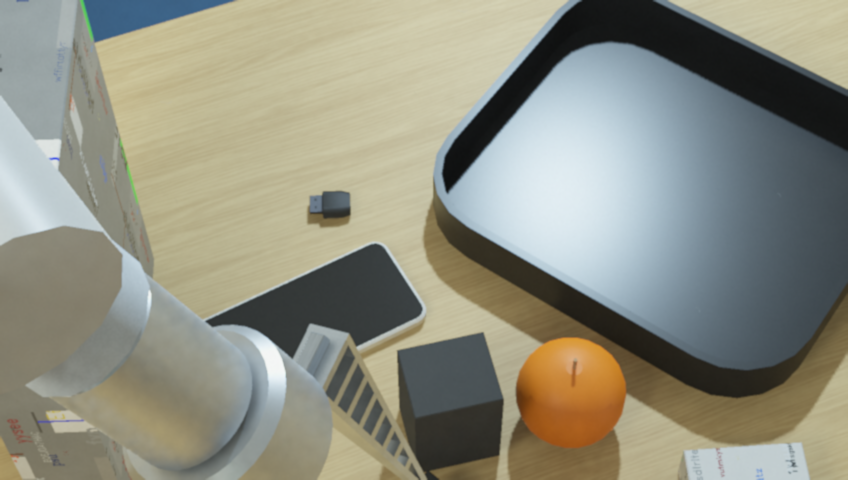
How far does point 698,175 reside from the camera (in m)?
1.103

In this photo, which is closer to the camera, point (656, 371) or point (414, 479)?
point (414, 479)

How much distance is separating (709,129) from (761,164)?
1.80 inches

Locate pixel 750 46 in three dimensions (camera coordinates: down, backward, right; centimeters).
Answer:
(-13.8, -112.3, 23.4)

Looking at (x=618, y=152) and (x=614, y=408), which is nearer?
(x=614, y=408)

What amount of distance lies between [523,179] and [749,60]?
189mm

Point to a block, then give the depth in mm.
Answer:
[450, 401], 923 mm

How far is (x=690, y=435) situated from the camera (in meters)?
0.995

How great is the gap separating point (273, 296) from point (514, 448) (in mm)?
191

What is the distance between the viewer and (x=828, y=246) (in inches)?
42.10

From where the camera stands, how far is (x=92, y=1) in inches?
90.37

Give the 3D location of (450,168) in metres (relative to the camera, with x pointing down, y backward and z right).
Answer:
(-0.050, -1.098, 0.019)

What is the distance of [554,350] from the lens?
0.961 meters

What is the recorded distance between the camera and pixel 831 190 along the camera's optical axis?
3.593ft

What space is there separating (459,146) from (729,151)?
0.634 ft

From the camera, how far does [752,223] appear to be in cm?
108.0

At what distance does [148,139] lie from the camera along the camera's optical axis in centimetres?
112.7

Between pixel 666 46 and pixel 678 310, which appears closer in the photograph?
pixel 678 310
